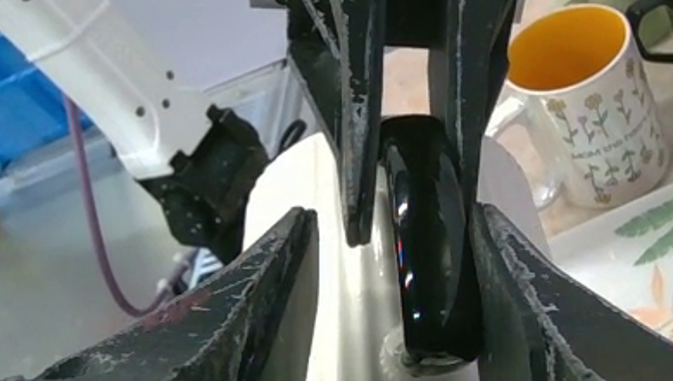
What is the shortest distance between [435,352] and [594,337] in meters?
0.044

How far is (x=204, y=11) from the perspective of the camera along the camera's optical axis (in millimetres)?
844

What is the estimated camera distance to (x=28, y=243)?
883 millimetres

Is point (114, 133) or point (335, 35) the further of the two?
point (114, 133)

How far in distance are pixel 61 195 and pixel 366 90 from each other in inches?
33.00

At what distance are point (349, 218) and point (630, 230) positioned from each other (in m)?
0.381

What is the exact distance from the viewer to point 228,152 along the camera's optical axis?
1.841ft

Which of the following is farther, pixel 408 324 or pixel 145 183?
pixel 145 183

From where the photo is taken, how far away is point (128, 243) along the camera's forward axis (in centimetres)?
77.6

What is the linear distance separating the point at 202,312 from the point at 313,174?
99 millimetres

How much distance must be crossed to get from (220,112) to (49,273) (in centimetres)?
36.1

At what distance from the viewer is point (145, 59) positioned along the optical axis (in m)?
0.516

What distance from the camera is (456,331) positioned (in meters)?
0.124

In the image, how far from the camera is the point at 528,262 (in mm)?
109

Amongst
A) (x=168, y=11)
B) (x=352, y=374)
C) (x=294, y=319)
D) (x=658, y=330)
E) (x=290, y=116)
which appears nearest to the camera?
(x=294, y=319)

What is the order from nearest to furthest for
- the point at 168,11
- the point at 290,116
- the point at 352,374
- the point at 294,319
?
the point at 294,319, the point at 352,374, the point at 290,116, the point at 168,11

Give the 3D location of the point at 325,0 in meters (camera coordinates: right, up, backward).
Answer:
(-0.003, 0.046, -0.179)

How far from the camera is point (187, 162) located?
53.8cm

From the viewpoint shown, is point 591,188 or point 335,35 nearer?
point 335,35

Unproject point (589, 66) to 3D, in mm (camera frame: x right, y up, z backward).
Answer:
(171, 84, -485)

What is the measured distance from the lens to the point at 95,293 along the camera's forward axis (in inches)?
29.48

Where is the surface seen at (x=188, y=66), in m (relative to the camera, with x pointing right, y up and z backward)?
(-0.174, 0.149, -0.901)

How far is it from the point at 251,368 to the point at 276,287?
0.81 inches
